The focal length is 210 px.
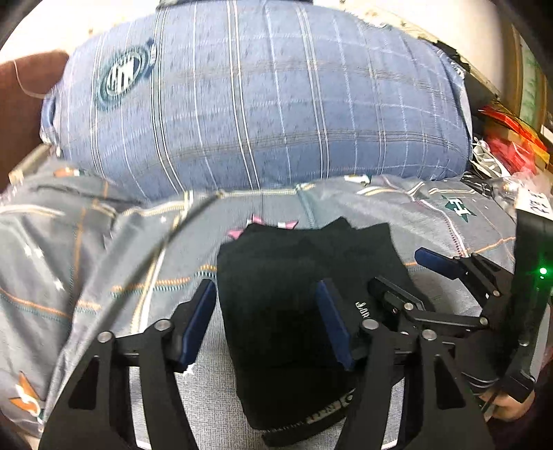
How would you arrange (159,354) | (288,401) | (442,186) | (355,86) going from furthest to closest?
1. (442,186)
2. (355,86)
3. (288,401)
4. (159,354)

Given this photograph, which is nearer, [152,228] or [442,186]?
[152,228]

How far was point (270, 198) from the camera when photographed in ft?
1.222

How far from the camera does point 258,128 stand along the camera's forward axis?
371mm

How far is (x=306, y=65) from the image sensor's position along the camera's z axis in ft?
1.098

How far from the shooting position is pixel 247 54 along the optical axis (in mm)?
311

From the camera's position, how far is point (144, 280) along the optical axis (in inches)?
9.43

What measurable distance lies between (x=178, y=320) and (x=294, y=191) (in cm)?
33.6

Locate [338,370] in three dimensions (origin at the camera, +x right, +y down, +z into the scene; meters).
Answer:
(0.049, 0.096, 0.114)

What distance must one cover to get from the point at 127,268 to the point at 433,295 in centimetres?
39.3

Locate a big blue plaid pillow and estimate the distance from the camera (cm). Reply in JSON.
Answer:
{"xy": [259, 103], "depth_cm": 35.4}

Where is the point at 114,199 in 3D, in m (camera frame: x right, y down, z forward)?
(-0.301, -0.055, 0.343)

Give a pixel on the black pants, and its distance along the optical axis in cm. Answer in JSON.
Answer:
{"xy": [294, 294], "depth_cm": 16.0}

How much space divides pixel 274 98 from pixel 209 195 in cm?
22.3

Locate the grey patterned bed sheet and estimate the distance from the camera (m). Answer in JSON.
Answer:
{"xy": [86, 260], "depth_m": 0.241}

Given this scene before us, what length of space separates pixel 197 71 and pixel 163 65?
0.075m

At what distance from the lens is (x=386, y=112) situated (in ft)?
1.274

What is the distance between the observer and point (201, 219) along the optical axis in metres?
0.331

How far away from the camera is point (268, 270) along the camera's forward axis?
0.585 ft

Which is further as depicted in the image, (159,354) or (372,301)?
(372,301)
